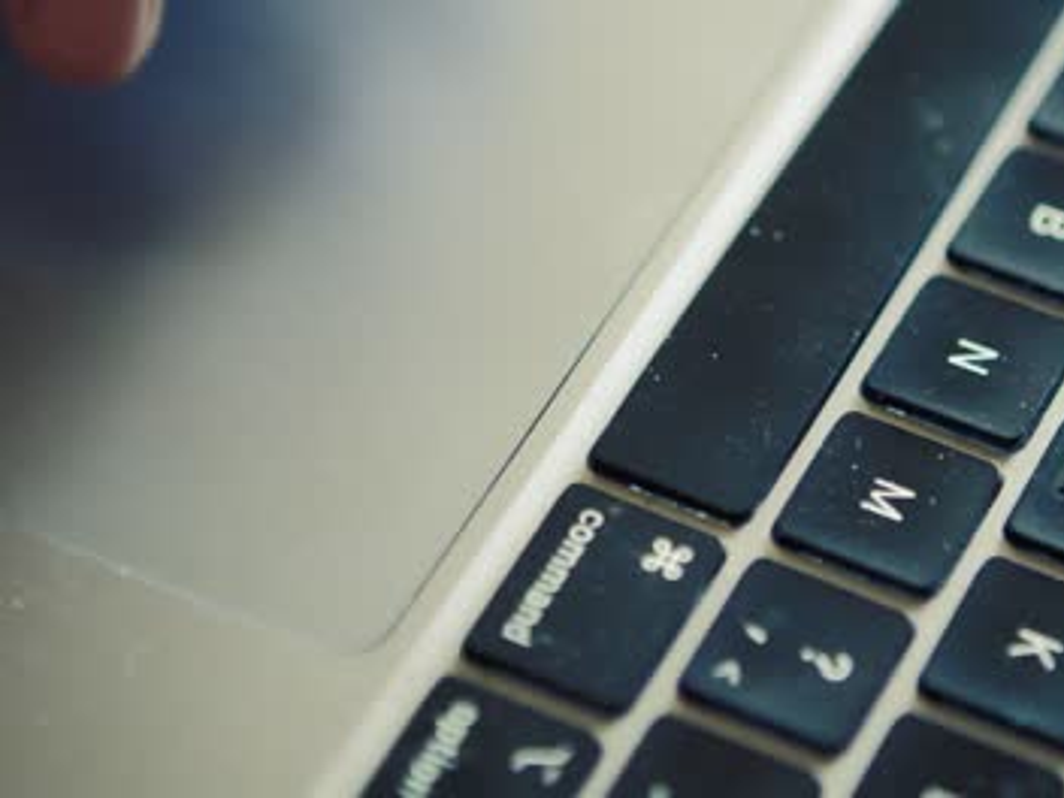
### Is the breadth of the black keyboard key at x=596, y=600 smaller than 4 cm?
Yes.

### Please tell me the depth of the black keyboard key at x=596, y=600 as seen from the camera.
31.1 cm.

